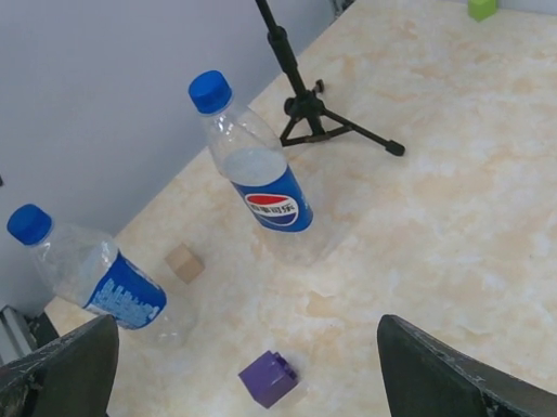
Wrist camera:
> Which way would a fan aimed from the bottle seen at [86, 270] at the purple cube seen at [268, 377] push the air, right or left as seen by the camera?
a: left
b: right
b: right
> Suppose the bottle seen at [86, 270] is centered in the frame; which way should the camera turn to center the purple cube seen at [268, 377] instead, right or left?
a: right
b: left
a: right
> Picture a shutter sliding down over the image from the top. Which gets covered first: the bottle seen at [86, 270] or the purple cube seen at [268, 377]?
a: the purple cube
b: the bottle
b: the bottle
